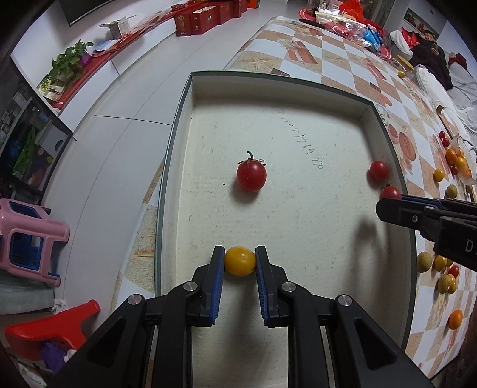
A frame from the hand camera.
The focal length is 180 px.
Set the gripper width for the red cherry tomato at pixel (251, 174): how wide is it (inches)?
0.9 in
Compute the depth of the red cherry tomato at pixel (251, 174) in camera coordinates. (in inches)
5.0 in
